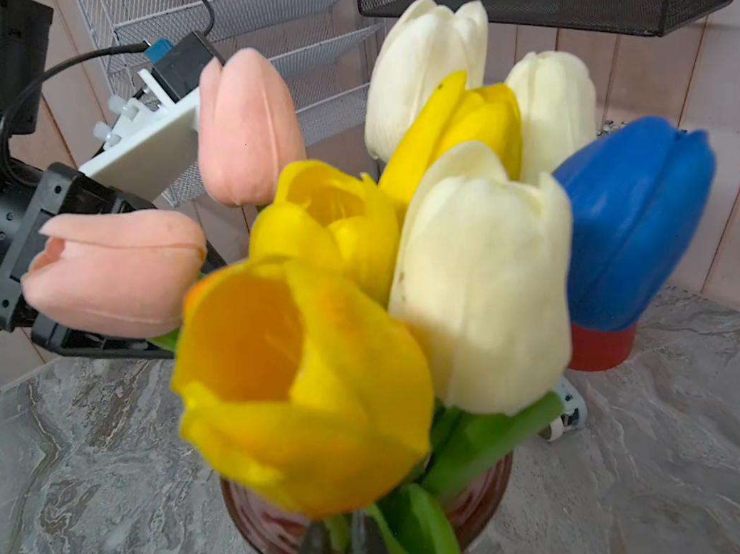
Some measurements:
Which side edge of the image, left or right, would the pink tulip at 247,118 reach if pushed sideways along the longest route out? right
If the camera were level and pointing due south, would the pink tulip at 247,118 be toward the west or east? east
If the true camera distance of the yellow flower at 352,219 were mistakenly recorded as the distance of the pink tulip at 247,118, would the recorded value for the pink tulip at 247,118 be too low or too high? too low
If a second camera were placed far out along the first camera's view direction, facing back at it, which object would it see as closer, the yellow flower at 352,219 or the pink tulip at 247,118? the pink tulip
